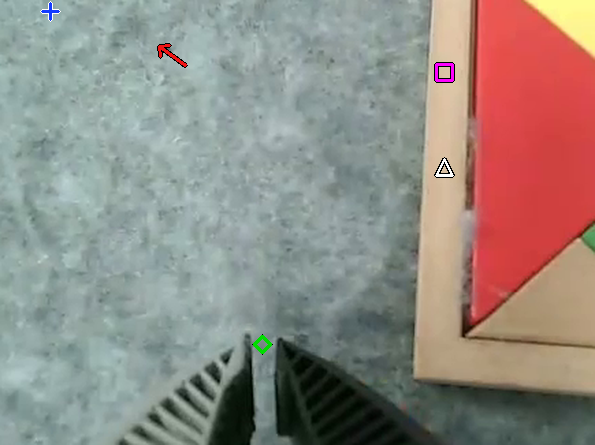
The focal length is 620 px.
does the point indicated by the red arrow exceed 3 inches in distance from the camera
yes
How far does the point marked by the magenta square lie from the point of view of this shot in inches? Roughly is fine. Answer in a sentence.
The camera sees the point marked by the magenta square at a depth of 6 inches.
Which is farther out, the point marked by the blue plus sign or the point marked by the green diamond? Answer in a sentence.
Seen from the camera, of the point marked by the blue plus sign and the point marked by the green diamond the further one is the point marked by the blue plus sign.
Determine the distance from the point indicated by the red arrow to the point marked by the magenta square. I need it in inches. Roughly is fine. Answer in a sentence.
Taking depth into account, the point indicated by the red arrow and the point marked by the magenta square are 3 inches apart.
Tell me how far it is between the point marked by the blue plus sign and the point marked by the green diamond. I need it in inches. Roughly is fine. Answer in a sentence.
distance from the point marked by the blue plus sign to the point marked by the green diamond is roughly 4 inches
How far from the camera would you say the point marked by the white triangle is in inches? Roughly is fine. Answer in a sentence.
From the lens, the point marked by the white triangle is about 6 inches away.
